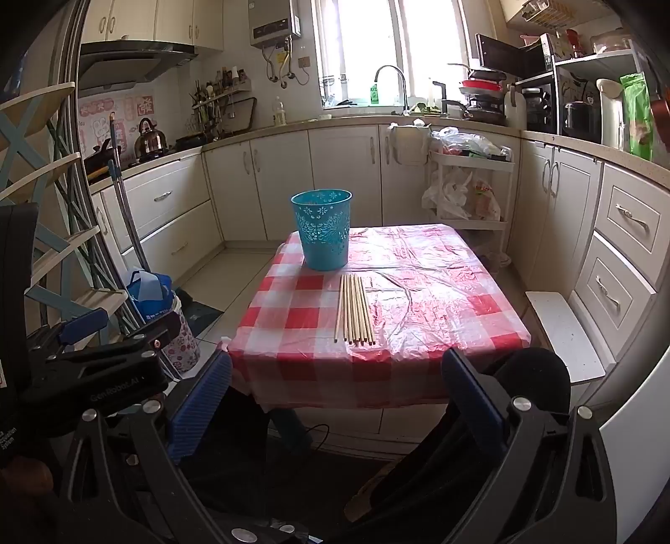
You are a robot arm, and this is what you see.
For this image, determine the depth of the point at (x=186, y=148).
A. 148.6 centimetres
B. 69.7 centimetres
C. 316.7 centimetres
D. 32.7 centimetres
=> A.
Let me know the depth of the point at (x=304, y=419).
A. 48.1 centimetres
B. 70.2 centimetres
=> B.
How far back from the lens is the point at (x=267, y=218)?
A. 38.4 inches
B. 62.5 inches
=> B.
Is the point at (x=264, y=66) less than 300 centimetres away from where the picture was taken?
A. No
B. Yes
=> B.
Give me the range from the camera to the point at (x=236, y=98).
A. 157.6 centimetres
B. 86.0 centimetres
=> A.
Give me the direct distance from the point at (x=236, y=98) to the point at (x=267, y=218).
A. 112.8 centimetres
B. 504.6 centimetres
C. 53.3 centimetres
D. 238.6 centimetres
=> A.
